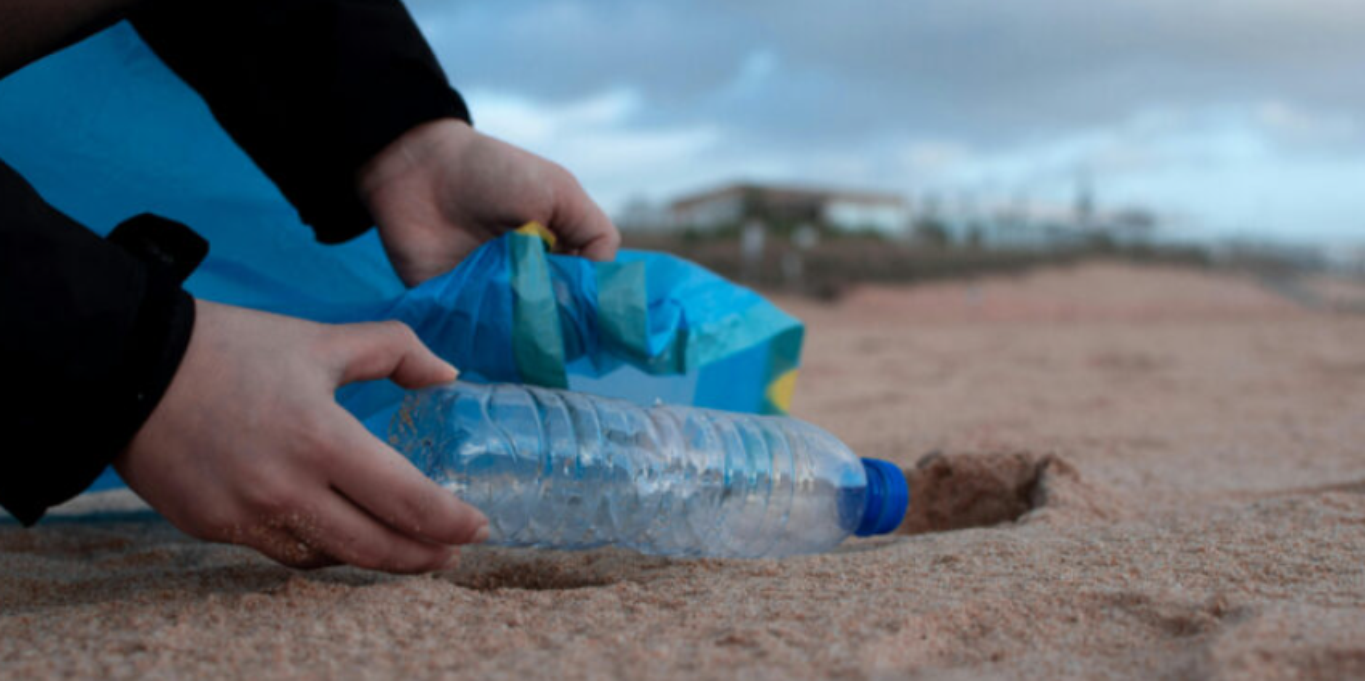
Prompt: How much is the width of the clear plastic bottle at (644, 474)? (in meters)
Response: Something like 0.057 m.

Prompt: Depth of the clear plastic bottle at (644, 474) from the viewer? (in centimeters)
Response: I'd estimate 57.2 cm.

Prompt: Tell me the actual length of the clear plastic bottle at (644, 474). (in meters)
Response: That's around 0.210 m.

